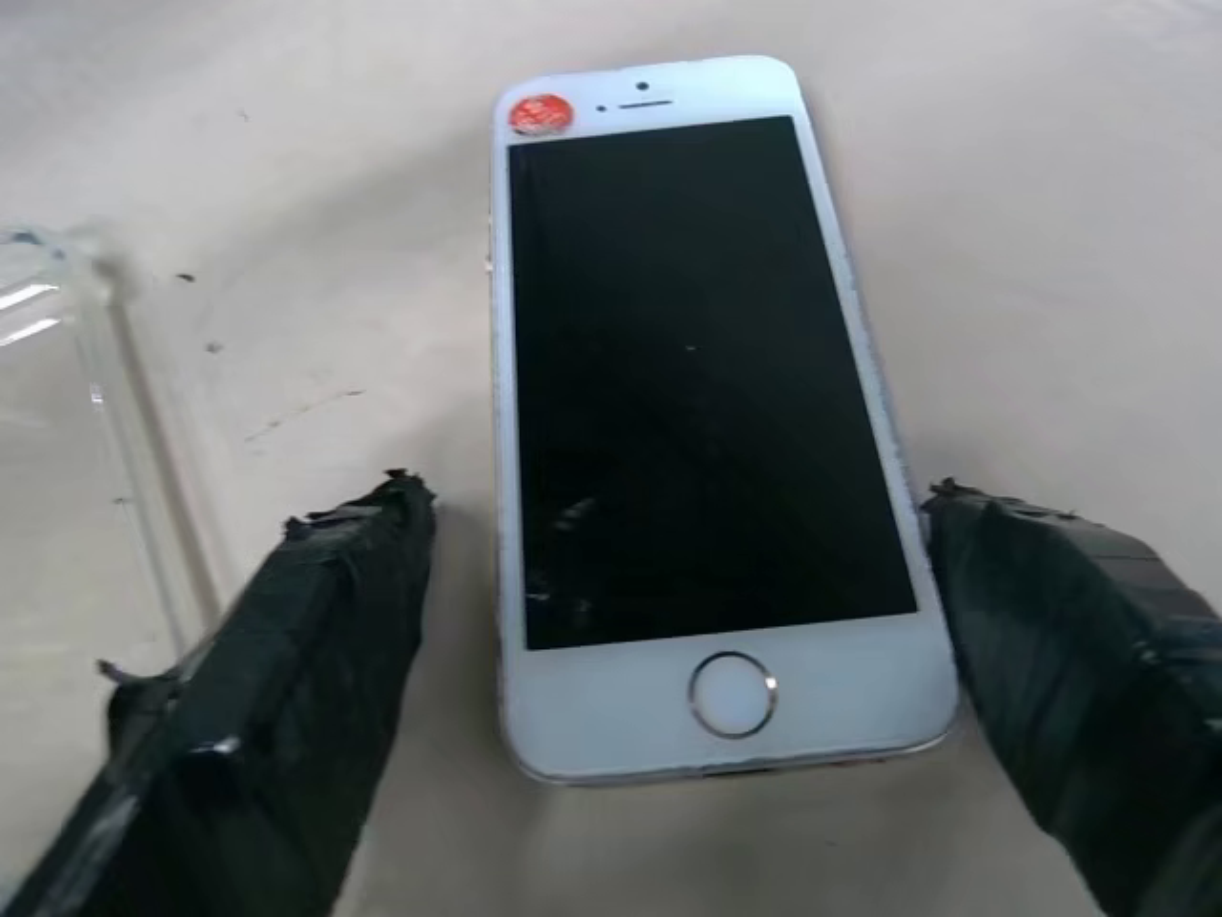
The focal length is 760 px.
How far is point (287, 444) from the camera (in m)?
0.11
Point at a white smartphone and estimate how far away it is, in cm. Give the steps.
Position in the image: (695, 404)
Edges: (495, 436), (885, 400)
Size in the image = √((885 − 495)² + (436 − 400)²) = 392 px
Real size ≈ 5.3 cm
Depth = focal length × real size ÷ size in the image = 760 × 5.3 ÷ 392 = 10.3 cm
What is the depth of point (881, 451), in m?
0.10
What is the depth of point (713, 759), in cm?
8.3
